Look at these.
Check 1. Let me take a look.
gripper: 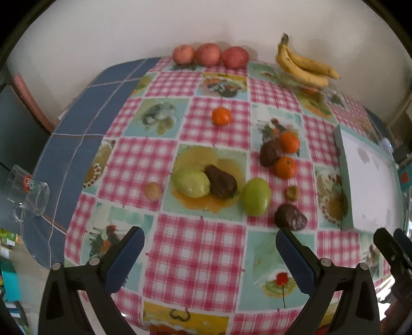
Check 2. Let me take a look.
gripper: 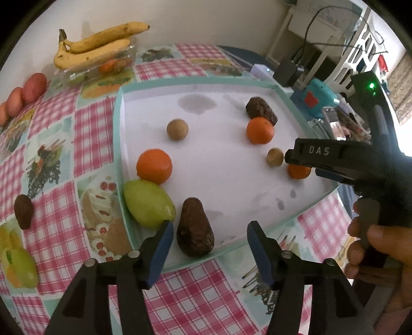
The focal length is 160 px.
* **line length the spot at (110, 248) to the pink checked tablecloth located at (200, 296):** 100 millimetres
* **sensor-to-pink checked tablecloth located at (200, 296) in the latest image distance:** 124 millimetres
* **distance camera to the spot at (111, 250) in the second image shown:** 124 millimetres
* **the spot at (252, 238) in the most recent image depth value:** 100 millimetres
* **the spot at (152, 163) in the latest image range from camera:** 135 millimetres
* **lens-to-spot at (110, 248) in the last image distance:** 125 millimetres
